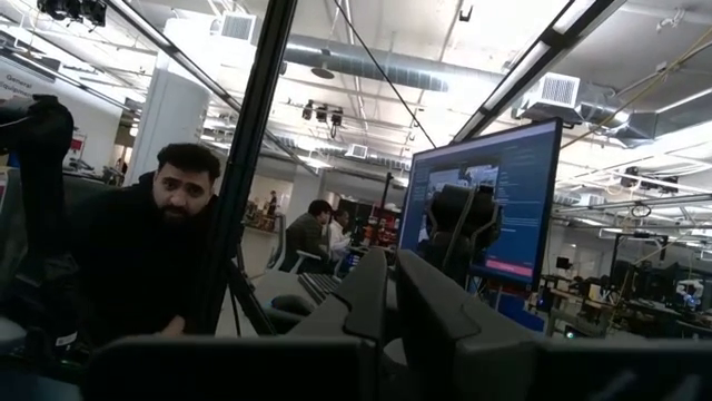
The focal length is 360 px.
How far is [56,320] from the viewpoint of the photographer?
0.554 metres

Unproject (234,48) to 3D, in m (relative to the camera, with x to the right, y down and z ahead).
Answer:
(-1.136, -1.426, 3.343)

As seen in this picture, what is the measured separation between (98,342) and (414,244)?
3.293ft

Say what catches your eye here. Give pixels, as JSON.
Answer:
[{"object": "table", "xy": [287, 287]}]

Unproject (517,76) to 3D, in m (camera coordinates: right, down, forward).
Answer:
(1.077, -0.832, 2.382)

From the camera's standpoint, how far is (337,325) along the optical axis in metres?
0.062

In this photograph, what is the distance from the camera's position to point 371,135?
16.735ft

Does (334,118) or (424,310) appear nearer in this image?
(424,310)

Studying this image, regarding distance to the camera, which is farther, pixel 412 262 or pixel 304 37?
pixel 304 37

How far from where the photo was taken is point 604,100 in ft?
10.730

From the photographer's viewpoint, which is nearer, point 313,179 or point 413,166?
point 413,166

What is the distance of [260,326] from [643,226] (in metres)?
5.868

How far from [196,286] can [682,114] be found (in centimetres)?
448.6

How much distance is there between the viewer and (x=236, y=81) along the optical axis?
3661 mm

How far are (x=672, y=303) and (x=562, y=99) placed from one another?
2.649 meters

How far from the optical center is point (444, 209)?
463mm

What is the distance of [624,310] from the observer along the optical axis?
13.046 feet

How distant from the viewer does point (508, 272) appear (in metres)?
0.907
